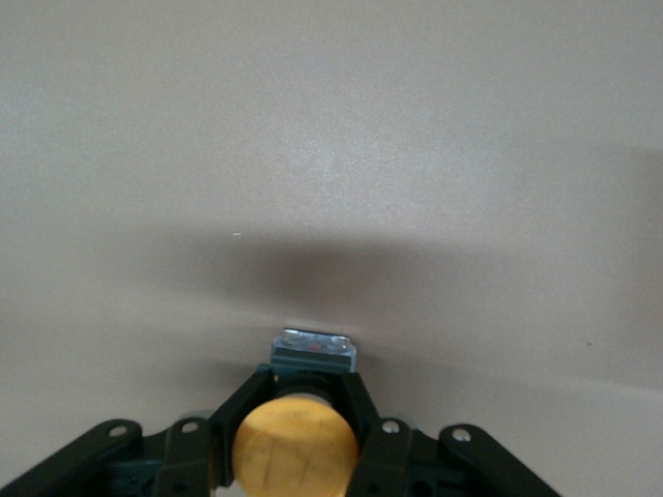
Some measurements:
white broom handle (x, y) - not visible
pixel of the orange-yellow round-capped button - x=295, y=450
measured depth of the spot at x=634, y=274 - 0.19 m
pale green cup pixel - not in the image
